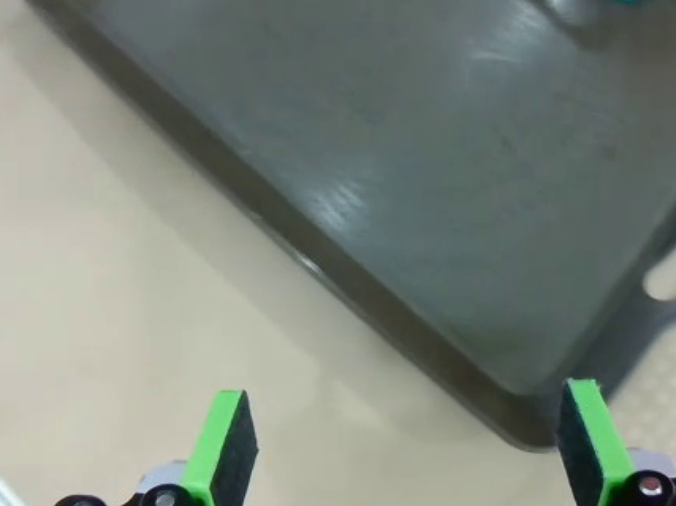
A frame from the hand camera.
The spot at pixel <187, 266> appears at a camera distance of 11.0 inches.
The depth of the spot at pixel <5, 457> is 10.9 inches.
The spot at pixel <584, 274> lies at roughly 10.5 inches from the camera.
From the viewpoint of this photo, the spot at pixel <535, 144> is 10.8 inches away.
The z-distance from the camera to the spot at pixel <596, 182> is 10.7 inches.
From the spot at pixel <244, 386> to the spot at pixel <596, 182> it is 8.0 inches.
